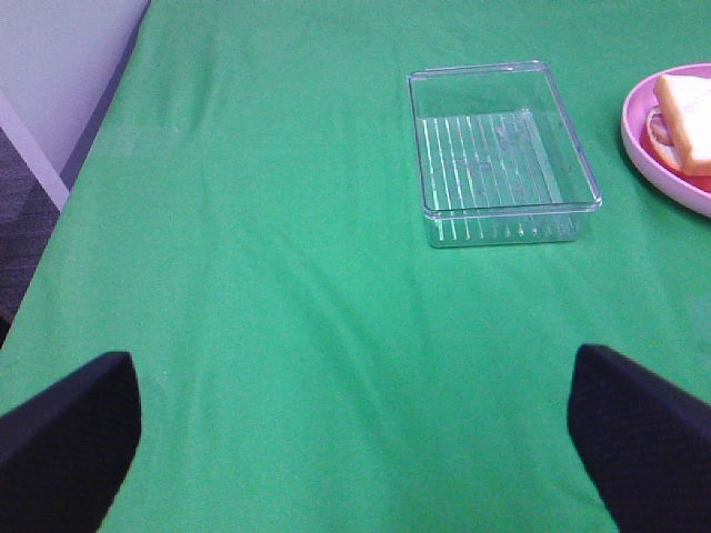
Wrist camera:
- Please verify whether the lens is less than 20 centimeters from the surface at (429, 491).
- No.
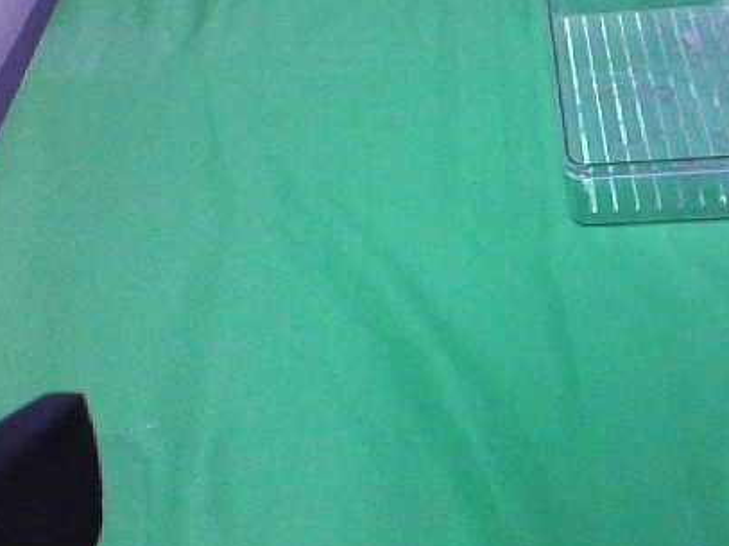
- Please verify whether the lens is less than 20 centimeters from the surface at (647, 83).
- No.
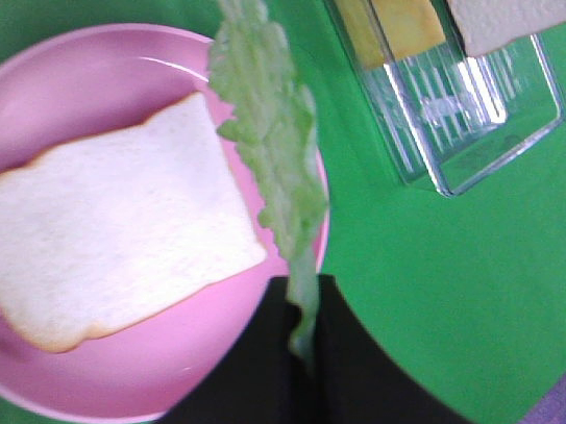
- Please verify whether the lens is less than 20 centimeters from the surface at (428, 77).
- No.
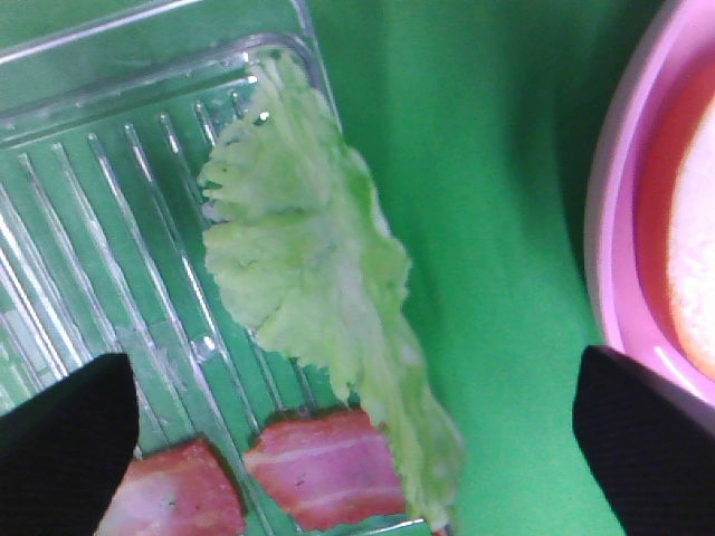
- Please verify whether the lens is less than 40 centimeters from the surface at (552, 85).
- Yes.
